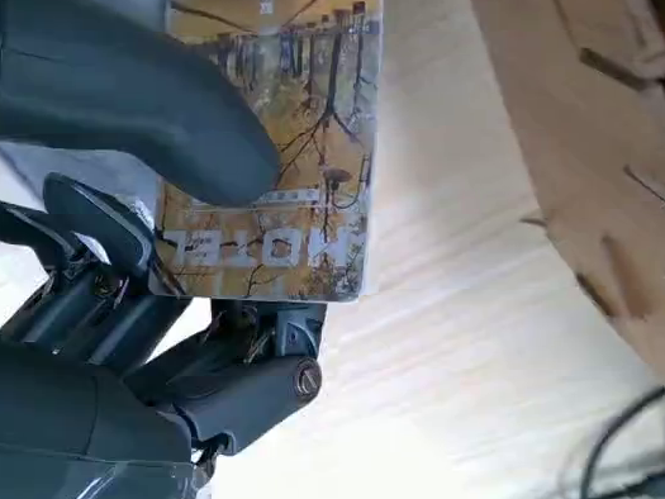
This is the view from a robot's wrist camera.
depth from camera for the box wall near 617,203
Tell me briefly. About 137mm from the camera.
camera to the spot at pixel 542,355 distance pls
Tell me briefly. 264mm from the camera.
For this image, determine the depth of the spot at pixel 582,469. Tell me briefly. Approximately 315mm.
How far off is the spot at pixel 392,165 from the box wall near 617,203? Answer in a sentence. It's about 79mm.
